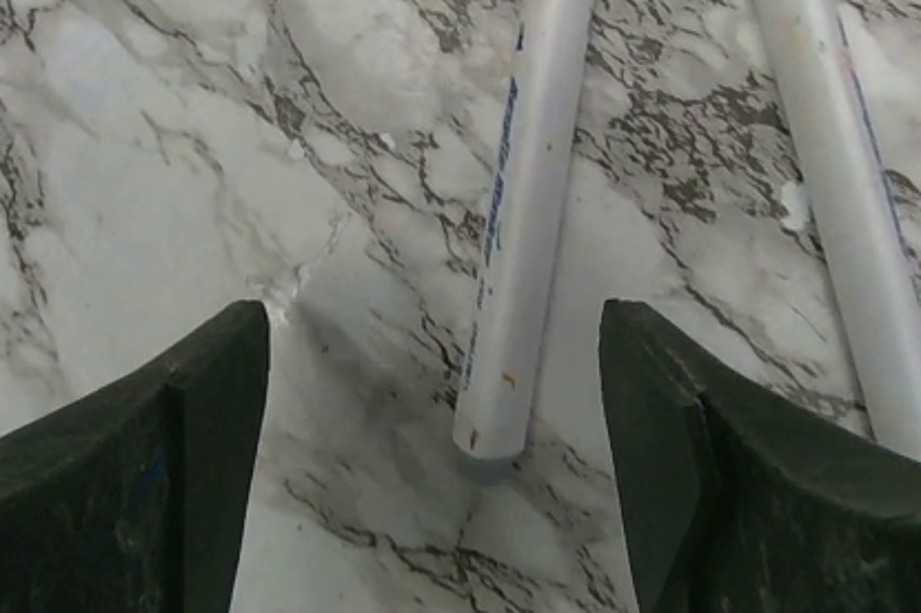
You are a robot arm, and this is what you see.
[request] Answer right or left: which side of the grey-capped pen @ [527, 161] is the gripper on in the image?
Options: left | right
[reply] left
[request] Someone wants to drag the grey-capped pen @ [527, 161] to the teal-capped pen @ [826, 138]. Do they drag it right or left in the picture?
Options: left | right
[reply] right
